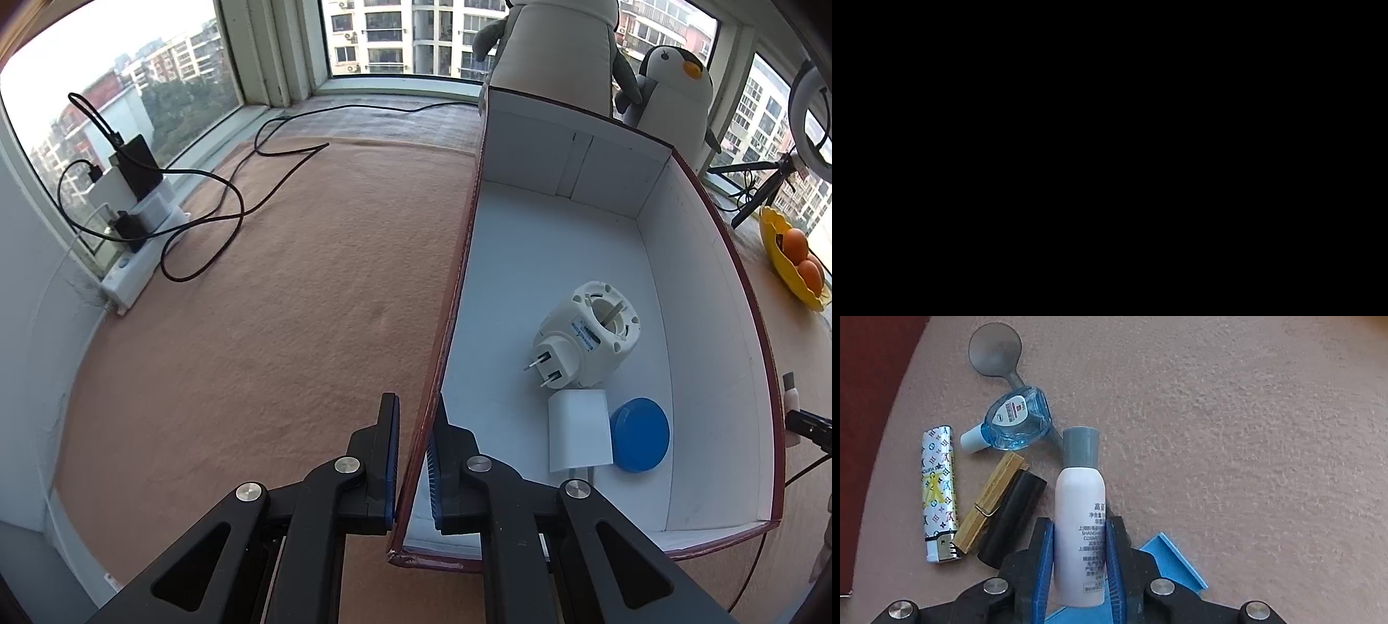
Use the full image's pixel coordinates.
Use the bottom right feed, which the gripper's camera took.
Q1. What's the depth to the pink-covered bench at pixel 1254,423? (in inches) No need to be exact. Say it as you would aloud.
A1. six inches

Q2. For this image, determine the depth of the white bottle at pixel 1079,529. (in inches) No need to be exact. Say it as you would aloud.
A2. four inches

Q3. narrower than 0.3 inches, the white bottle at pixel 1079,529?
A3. no

